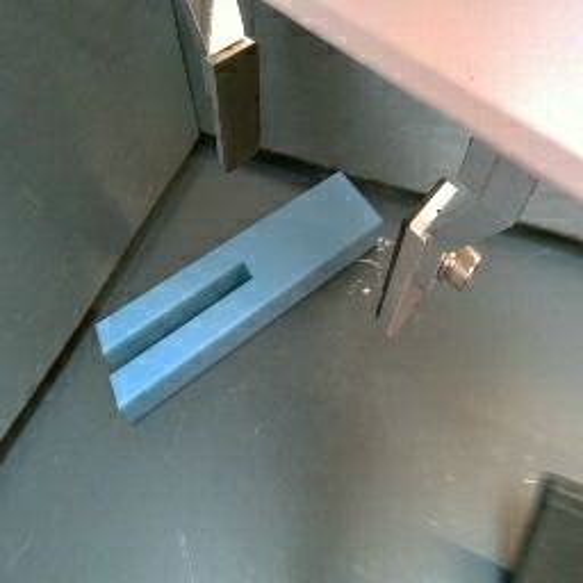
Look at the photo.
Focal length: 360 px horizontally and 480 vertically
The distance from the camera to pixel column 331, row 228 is 20 cm.
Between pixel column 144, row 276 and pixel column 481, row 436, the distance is 18 cm.
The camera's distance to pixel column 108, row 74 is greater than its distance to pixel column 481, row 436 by 5 cm.
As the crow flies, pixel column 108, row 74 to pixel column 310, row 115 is 12 cm.
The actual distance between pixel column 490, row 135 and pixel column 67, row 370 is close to 19 cm.
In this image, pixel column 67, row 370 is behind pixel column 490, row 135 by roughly 12 cm.
